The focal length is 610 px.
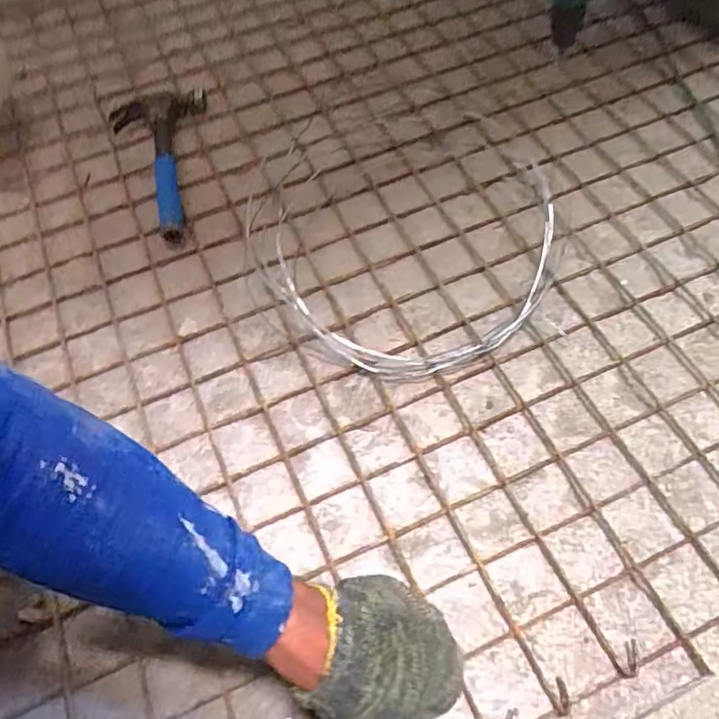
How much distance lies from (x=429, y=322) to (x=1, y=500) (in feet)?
1.402

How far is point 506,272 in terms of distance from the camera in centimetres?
66.3

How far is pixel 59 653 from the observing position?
0.484m

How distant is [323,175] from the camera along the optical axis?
751 mm

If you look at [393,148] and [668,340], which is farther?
[393,148]

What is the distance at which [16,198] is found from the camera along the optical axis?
0.774 meters

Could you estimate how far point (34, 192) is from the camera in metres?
0.771

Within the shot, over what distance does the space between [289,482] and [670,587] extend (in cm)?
32.7

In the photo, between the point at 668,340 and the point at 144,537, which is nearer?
the point at 144,537

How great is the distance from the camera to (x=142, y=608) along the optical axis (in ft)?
1.111

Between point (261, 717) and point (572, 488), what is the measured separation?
31.3 centimetres

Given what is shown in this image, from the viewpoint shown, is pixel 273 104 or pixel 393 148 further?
pixel 273 104

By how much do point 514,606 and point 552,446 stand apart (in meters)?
0.146

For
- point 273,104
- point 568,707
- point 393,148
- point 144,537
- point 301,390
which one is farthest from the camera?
point 273,104

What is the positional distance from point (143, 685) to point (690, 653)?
1.372ft

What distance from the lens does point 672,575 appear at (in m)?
0.492

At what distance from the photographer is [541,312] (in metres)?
0.623

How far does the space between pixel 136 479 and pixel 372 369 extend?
0.307 metres

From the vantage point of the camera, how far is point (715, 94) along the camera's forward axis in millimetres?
800

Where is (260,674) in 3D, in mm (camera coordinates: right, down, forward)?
(-76, 243, 472)

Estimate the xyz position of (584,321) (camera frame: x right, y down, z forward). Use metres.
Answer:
(0.228, -0.038, 0.617)

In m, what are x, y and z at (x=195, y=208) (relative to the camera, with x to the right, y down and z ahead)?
(-0.202, -0.186, 0.752)

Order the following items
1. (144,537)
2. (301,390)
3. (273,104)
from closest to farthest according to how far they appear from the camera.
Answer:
(144,537) → (301,390) → (273,104)
